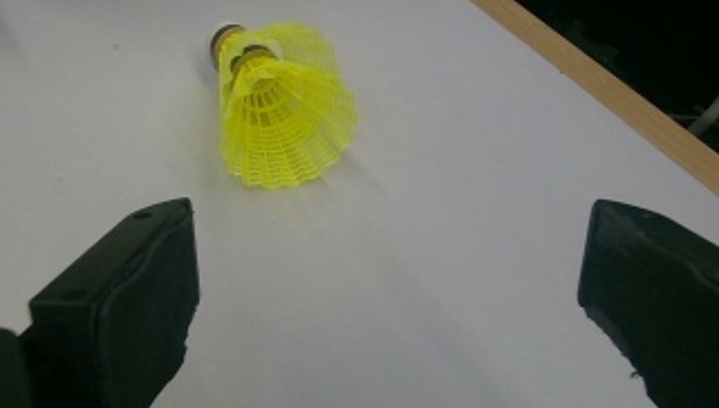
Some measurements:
The mid-table shuttlecock near 287,102 appears at a camera distance of 25.0 cm.
Pixel 381,297 appears at a camera distance of 21.5 cm.
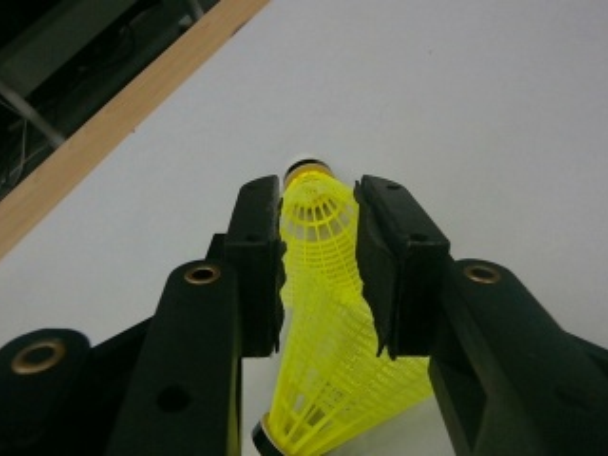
Pixel 386,151 appears at a camera distance of 23.5 cm.
Pixel 559,303 appears at a camera distance of 16.7 cm.
